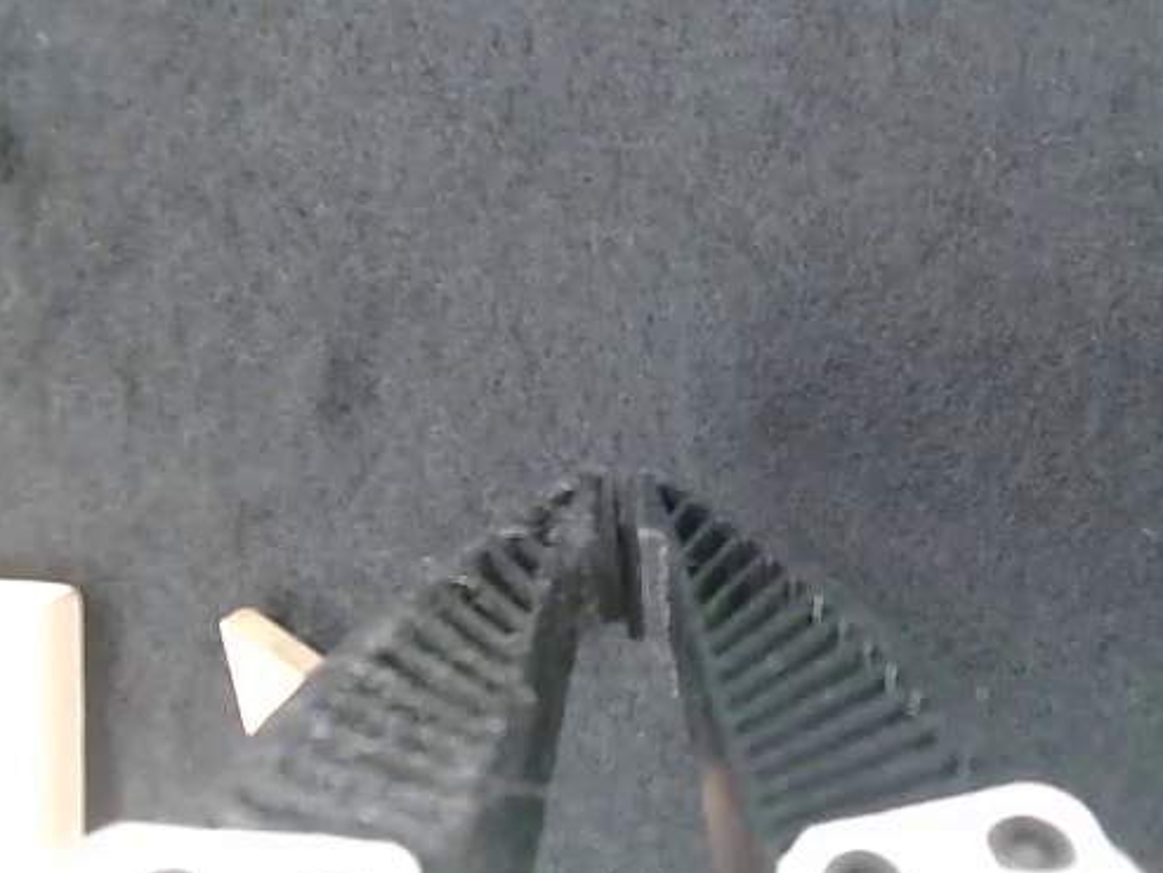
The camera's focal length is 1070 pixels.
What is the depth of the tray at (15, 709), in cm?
15.1
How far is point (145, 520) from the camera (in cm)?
15.0
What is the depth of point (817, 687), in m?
0.09
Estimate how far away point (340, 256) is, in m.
0.15
